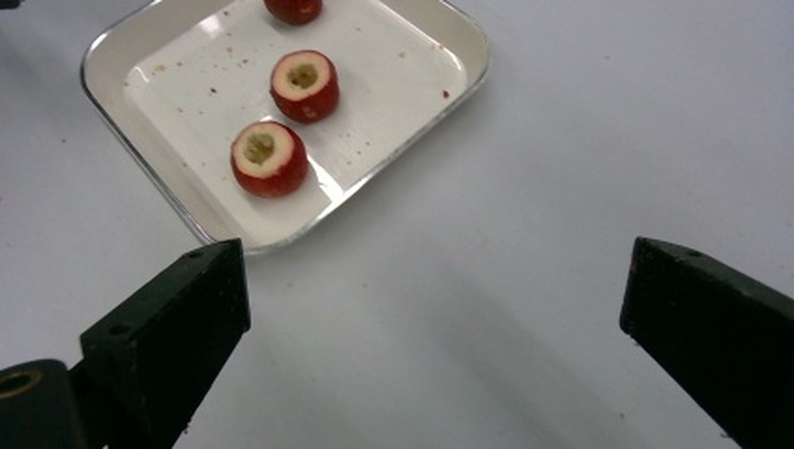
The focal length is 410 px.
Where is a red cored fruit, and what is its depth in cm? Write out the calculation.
Position in the image: (304, 81)
Edge pixels: (304, 51), (304, 122)
Span in the image = 122 - 51 = 71 px
True span ~ 3.0 cm
Distance = focal length * true span / span in the image = 410 * 3.0 / 71 = 17.3 cm
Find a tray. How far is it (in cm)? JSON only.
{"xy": [176, 66], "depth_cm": 20.5}
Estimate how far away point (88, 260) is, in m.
0.17
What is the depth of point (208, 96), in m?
0.20
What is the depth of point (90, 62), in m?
0.19
